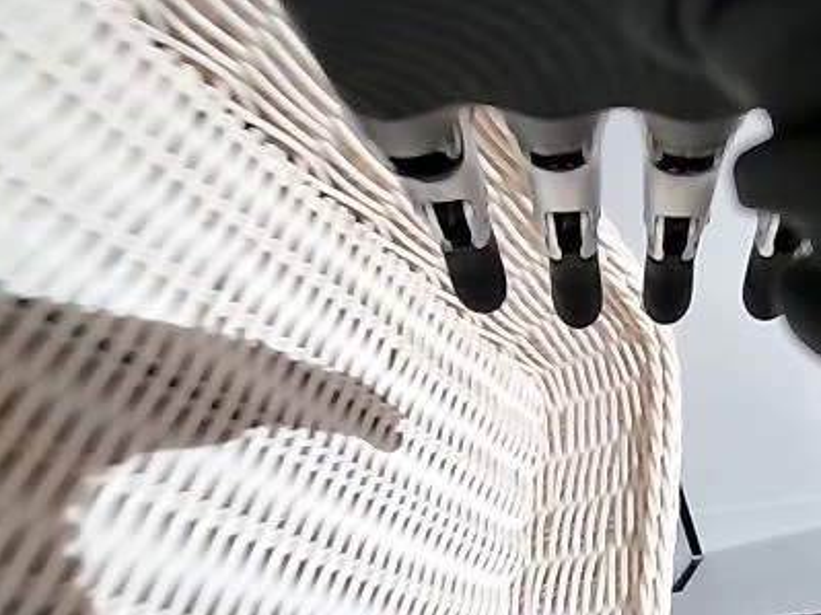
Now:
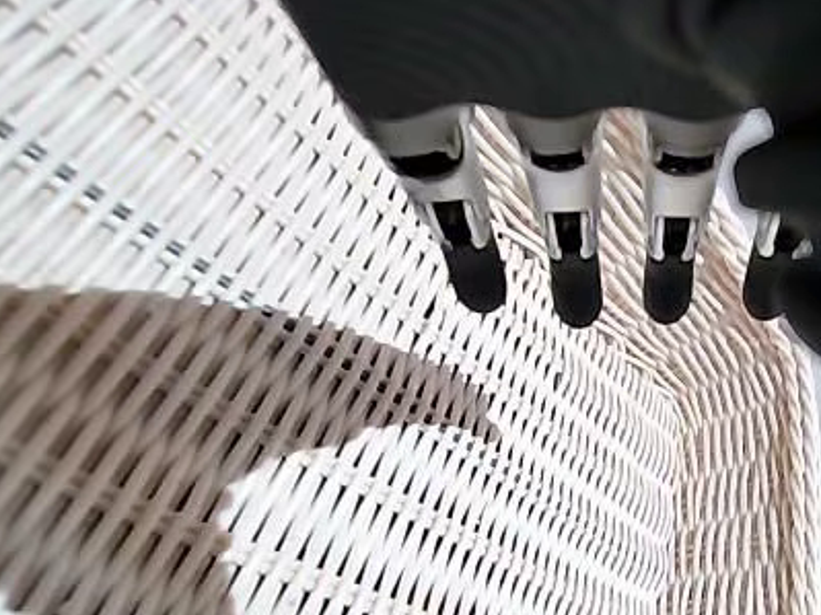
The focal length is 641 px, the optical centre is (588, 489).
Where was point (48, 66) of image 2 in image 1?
out of view
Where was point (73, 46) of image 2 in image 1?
out of view
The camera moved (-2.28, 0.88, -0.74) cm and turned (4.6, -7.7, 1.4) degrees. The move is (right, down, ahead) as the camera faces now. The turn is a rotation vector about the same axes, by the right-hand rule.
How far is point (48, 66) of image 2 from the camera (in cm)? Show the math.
In image 1: out of view, so can't triangulate
Depth by eye ≈ 12.2 cm
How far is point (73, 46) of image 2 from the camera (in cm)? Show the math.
In image 1: out of view, so can't triangulate
Depth by eye ≈ 12.6 cm
